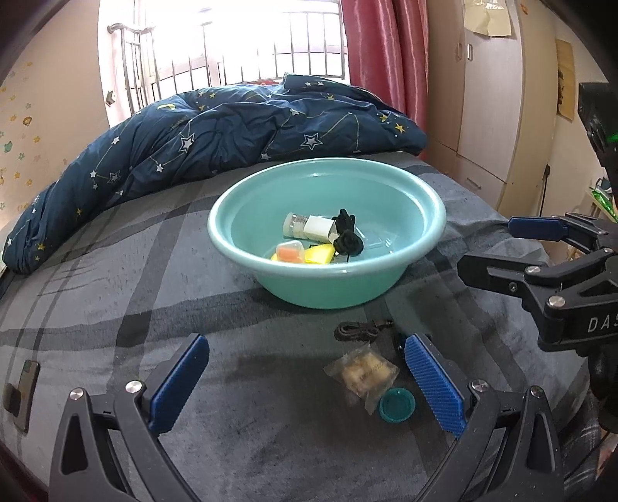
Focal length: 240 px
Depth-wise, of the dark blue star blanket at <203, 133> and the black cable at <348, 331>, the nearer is the black cable.
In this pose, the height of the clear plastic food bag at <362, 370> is 1.7 centimetres.
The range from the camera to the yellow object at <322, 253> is 30.5 centimetres.
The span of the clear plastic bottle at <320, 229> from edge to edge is 3.5 centimetres.
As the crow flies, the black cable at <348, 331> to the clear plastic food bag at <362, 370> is 4.1 centimetres.
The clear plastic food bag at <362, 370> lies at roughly 18.3 centimetres from the camera.
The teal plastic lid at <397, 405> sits 16.4 centimetres from the camera.
